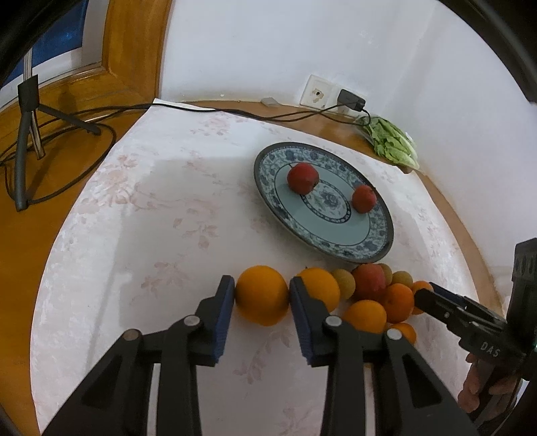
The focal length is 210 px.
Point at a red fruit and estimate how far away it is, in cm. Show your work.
Pixel: (302, 177)
Endpoints: (290, 169), (314, 187)
Apparent span = sqrt((314 - 290)^2 + (187 - 169)^2) = 30 px
Actual span: about 2.9 cm
Depth = focal length * actual span / apparent span = 210 * 2.9 / 30 = 20.3 cm
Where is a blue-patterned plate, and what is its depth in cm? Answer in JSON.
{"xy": [323, 218], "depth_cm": 19.9}
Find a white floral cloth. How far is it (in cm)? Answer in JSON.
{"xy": [172, 214], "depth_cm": 15.7}
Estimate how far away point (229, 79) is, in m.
0.317
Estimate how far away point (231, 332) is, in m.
0.118
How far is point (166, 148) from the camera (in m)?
0.204
